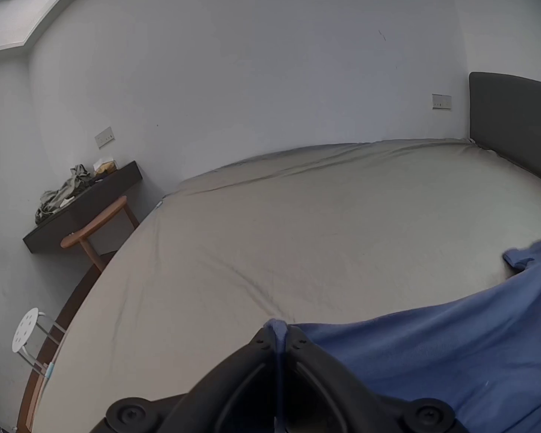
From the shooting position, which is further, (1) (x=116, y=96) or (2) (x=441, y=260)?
(1) (x=116, y=96)

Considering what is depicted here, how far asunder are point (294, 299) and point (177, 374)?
24.0cm

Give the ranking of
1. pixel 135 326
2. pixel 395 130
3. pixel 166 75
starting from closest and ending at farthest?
1. pixel 135 326
2. pixel 166 75
3. pixel 395 130

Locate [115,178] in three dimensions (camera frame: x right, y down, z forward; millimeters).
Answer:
(-898, -240, 1010)

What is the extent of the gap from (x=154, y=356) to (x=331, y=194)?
62.4cm

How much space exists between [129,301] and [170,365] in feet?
0.806

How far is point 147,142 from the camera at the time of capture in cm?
114.6

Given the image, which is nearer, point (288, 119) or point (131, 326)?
point (131, 326)

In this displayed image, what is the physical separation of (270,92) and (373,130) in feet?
2.025

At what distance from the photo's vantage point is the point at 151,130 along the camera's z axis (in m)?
1.110

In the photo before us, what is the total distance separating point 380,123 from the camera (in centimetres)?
106.0

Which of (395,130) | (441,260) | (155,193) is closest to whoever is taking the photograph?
(441,260)

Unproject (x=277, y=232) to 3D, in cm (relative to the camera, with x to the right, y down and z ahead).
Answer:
(1.9, 4.1, 53.1)

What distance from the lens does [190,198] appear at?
3.040ft

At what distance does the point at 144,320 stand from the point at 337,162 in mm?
892

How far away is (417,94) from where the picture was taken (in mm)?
938

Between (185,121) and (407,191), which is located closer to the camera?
(407,191)

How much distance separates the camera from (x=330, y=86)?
0.981 metres

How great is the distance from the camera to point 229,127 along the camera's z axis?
111.6 cm

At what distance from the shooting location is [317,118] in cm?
107.6

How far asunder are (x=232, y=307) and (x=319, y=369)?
0.326m

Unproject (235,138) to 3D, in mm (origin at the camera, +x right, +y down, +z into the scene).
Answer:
(-197, -442, 1150)

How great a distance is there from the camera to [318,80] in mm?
968
